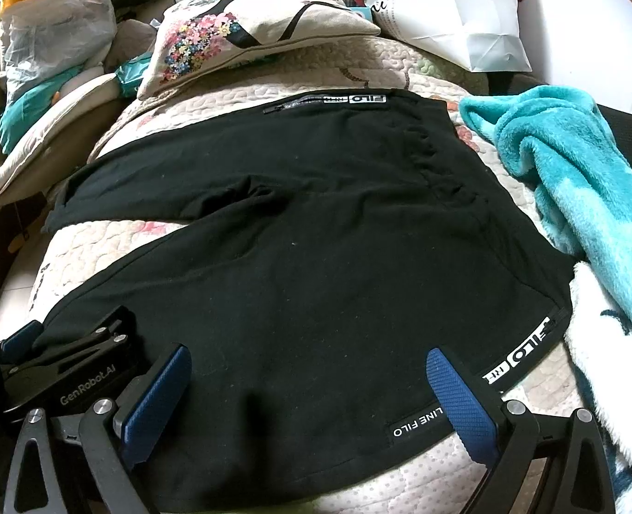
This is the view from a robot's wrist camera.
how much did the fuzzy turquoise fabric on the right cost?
can't tell from the photo
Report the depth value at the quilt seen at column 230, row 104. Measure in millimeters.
362 millimeters
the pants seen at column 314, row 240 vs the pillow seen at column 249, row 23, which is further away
the pillow
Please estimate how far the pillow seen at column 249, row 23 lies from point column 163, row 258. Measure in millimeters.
362 millimeters
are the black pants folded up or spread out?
they're spread out mostly flat.
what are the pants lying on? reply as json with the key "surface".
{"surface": "light-colored quilt"}
